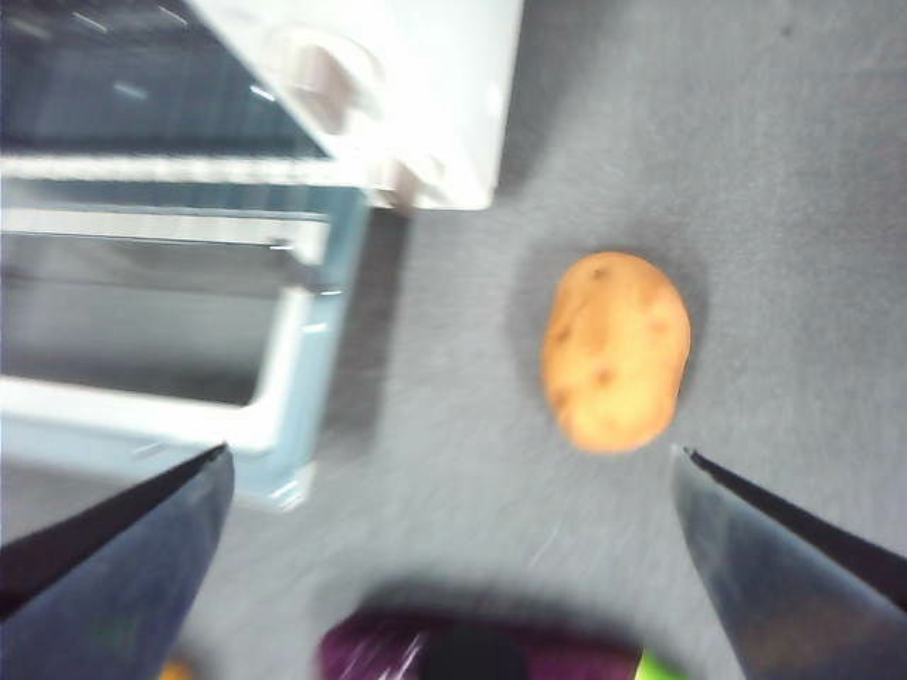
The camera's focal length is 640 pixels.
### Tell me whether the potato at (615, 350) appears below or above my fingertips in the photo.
Above.

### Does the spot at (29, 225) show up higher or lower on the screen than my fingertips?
Higher.

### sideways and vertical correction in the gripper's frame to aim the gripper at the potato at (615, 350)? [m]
Right 0.065 m; down 0.032 m.

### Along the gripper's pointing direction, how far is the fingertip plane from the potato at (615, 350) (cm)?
About 13.8 cm.

